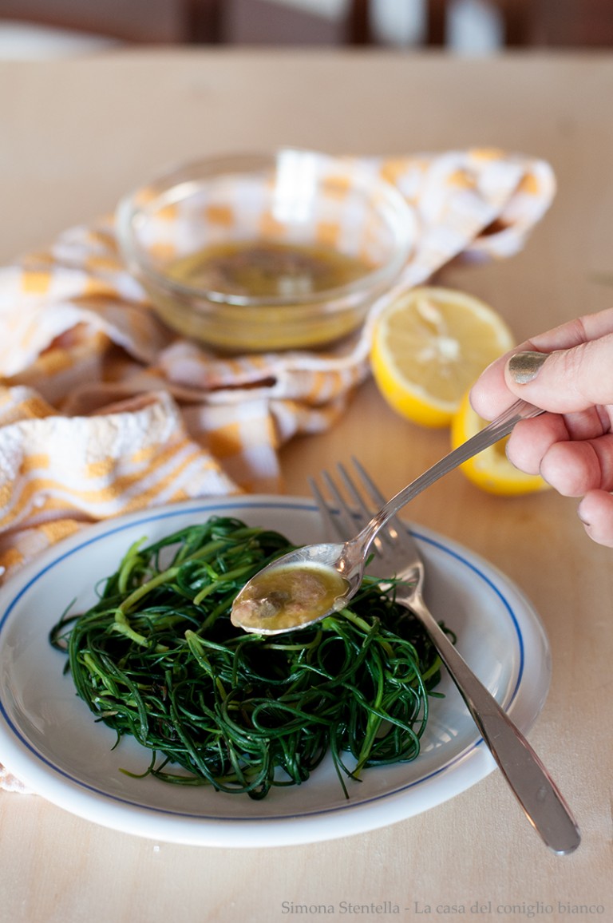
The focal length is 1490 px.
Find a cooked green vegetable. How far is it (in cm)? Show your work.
Location: (242, 675)
Endpoints: (59, 623), (428, 711)
Size in pixels = sqrt((428 - 59)^2 + (711 - 623)^2) = 379 px
Physical size: about 13.5 cm
Distance from the camera = focal length * physical size / size in pixels = 1490 * 13.5 / 379 = 53.1 cm
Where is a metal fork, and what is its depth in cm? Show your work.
Location: (460, 672)
Endpoints: (327, 473), (573, 849)
Size in pixels = sqrt((573 - 327)^2 + (849 - 473)^2) = 449 px
Physical size: about 15.1 cm
Distance from the camera = focal length * physical size / size in pixels = 1490 * 15.1 / 449 = 50.1 cm
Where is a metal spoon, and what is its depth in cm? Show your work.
Location: (345, 561)
Endpoints: (242, 627), (532, 406)
Size in pixels = sqrt((532 - 242)^2 + (627 - 406)^2) = 365 px
Physical size: about 13.3 cm
Distance from the camera = focal length * physical size / size in pixels = 1490 * 13.3 / 365 = 54.3 cm
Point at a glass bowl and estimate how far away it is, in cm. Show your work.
Location: (266, 248)
Endpoints: (122, 251), (413, 240)
Size in pixels = sqrt((413 - 122)^2 + (251 - 240)^2) = 291 px
Physical size: about 15.0 cm
Distance from the camera = focal length * physical size / size in pixels = 1490 * 15.0 / 291 = 76.8 cm
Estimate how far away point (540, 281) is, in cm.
77.9
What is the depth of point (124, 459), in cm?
61.7
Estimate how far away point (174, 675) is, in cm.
53.2
